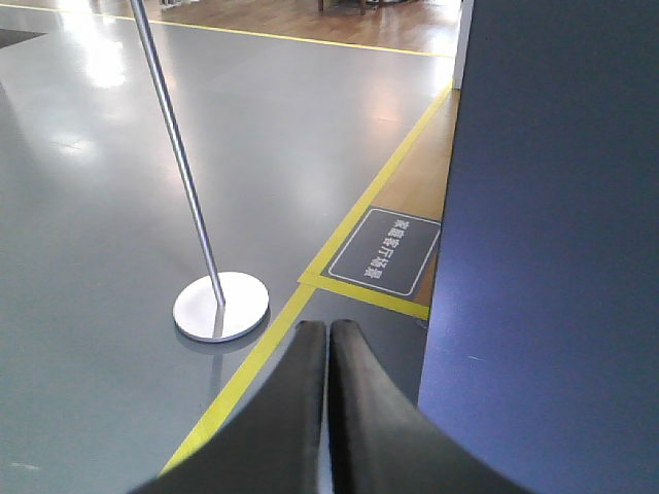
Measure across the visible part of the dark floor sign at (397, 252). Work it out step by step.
Real span ≈ 28.7 cm
Edges: (348, 239), (426, 261)
Span in the image = √((426 − 348)² + (261 − 239)²) = 81 px
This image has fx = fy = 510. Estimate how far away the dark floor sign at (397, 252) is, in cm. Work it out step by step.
Distance = focal length × real span ÷ span in the image = 510 × 28.7 ÷ 81 = 180.7 cm
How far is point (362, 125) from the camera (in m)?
2.697
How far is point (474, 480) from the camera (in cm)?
6.3
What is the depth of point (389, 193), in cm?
209.8
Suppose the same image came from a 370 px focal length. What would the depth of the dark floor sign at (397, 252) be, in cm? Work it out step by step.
Distance = focal length × real span ÷ span in the image = 370 × 28.7 ÷ 81 = 131.1 cm
